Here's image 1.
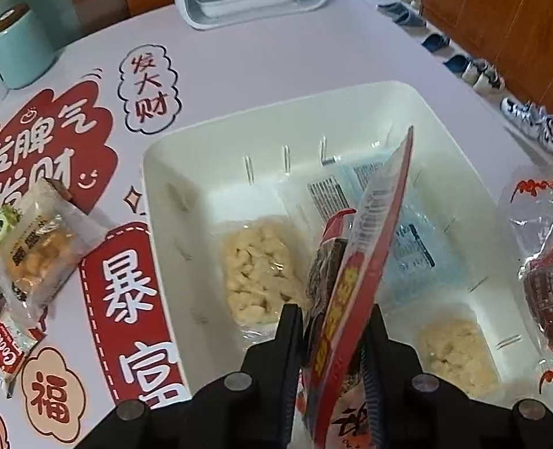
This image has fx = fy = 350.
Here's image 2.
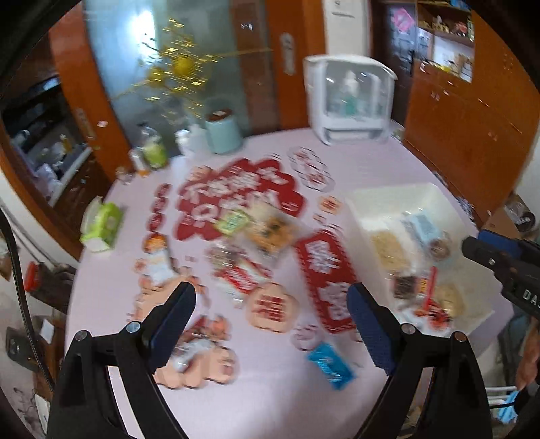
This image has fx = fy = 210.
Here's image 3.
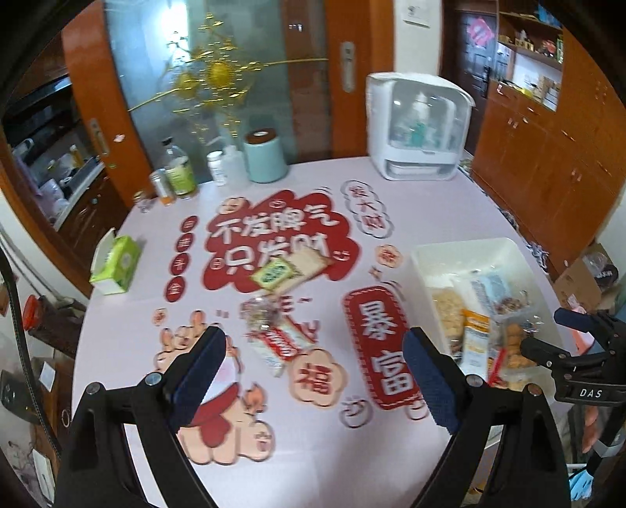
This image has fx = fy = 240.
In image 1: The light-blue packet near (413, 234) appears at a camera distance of 11.1 in.
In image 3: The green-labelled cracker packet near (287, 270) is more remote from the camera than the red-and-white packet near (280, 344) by 2.6 in.
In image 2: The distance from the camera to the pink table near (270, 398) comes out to 9.4 in.
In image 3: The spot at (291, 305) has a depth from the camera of 15.9 in.
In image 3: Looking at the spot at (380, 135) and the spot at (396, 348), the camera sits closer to the spot at (396, 348).
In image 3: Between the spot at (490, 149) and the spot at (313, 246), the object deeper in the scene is the spot at (490, 149).
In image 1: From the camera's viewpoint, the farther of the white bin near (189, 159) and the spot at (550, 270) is the white bin near (189, 159).
